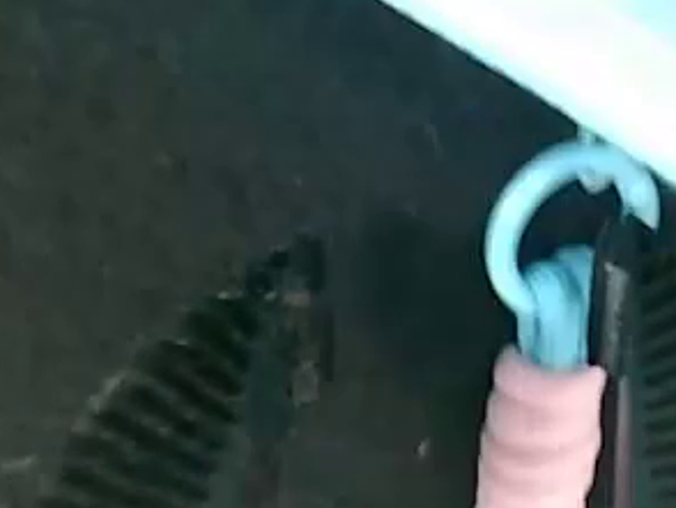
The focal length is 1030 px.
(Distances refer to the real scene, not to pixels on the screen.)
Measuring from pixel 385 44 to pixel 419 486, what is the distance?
0.237 feet

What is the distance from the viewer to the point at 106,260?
145mm

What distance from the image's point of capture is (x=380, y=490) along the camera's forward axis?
0.164 m

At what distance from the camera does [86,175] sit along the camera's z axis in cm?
13.8

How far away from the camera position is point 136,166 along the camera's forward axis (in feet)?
0.449

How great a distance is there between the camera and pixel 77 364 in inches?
6.10

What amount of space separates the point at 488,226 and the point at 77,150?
5.4cm

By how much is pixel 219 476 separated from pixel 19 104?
60 millimetres

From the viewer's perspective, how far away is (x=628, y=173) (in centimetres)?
12.8

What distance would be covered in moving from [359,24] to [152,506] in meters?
0.060

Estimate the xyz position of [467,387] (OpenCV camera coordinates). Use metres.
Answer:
(0.019, 0.019, 0.152)

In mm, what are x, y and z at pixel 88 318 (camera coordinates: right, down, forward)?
(-34, 9, 151)

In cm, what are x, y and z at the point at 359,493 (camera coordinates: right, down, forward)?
(0.4, 3.6, 16.4)

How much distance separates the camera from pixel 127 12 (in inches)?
4.94

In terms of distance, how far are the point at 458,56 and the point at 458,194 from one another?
1.9cm

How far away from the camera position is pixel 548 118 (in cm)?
12.7

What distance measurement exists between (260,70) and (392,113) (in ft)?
0.056

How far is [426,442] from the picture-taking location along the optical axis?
158 millimetres
